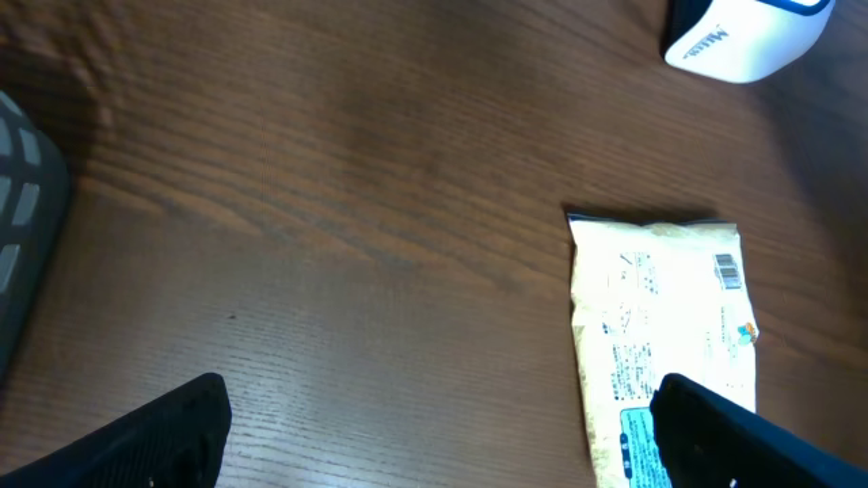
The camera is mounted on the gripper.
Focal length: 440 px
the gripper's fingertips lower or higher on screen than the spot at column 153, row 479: Higher.
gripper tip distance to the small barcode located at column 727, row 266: 0.28 meters.
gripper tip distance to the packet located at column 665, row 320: 0.26 meters.
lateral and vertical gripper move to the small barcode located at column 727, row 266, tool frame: 0.20 meters right, 0.07 meters down.
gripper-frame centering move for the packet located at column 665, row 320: 0.16 meters right, 0.11 meters down.
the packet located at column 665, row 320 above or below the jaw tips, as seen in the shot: Above.
